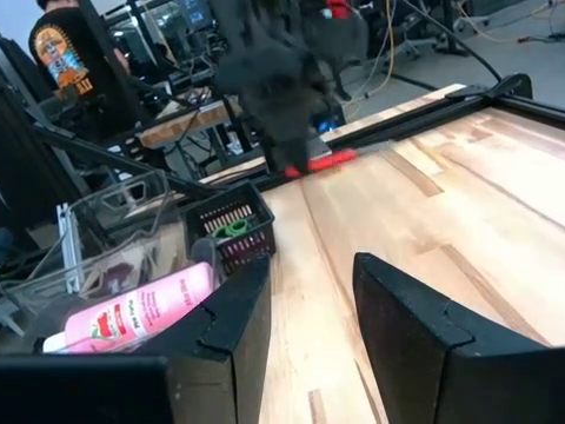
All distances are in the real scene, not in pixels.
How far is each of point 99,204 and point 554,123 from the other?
2.310ft

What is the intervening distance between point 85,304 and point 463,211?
41.6 centimetres

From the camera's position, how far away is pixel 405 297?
75mm

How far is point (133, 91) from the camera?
1819 millimetres

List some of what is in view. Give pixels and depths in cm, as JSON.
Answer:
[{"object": "person", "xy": [72, 59], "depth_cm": 172.9}]

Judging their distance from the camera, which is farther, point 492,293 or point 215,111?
point 215,111

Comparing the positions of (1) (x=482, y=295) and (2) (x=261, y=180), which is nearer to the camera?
(1) (x=482, y=295)

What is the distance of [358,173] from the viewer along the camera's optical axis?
1.993 feet

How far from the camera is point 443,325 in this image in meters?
0.064

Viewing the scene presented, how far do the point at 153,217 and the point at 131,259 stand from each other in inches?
4.98

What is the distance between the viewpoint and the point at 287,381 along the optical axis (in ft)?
1.053

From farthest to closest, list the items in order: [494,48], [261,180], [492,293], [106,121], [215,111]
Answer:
[494,48] > [106,121] > [215,111] > [261,180] > [492,293]

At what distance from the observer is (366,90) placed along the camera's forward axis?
389.2cm

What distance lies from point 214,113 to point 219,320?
168.3 cm

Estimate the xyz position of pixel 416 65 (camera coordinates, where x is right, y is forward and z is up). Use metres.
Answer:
(1.469, 4.192, 1.611)

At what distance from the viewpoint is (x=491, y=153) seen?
515 millimetres

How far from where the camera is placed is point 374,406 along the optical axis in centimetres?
27.5

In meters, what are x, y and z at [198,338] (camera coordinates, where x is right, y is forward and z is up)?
(-0.014, 0.063, -0.021)
